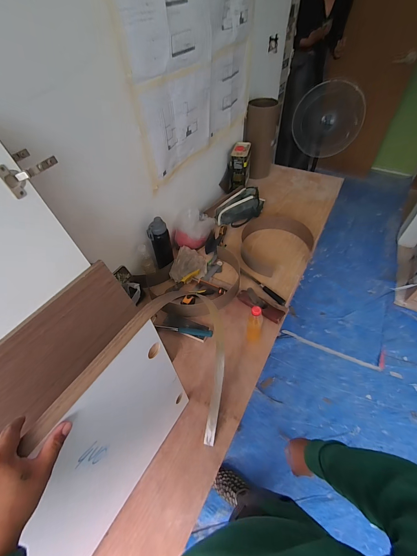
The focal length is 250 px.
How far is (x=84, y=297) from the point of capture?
1.974 feet

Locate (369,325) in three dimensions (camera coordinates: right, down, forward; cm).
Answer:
(97.9, 28.6, 156.4)

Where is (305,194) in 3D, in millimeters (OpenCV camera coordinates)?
(568, -492, 1513)

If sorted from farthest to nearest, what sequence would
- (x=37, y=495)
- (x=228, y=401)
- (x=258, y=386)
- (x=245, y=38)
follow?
(x=258, y=386), (x=245, y=38), (x=228, y=401), (x=37, y=495)

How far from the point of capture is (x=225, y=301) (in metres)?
1.014

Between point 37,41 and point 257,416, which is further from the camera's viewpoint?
point 257,416

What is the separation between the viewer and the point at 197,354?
886 mm

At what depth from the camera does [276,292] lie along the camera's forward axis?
3.452 feet

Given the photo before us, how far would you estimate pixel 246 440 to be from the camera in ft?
4.040

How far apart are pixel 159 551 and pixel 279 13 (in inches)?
92.95

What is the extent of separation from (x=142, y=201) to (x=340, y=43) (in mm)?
2179

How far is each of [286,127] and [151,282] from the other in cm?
221.5

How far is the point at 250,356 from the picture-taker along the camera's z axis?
34.38 inches

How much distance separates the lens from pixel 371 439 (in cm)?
120.4

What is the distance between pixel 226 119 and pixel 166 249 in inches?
27.94

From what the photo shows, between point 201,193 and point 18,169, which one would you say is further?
point 201,193

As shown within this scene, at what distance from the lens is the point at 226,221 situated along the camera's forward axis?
4.348 feet

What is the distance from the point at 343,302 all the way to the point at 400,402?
0.624 metres

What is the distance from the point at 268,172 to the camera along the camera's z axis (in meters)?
1.623

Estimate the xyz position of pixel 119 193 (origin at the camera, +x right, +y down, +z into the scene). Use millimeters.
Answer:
(-297, -280, 843)

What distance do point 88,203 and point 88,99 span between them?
0.269 metres

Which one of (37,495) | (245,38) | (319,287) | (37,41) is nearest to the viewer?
(37,495)
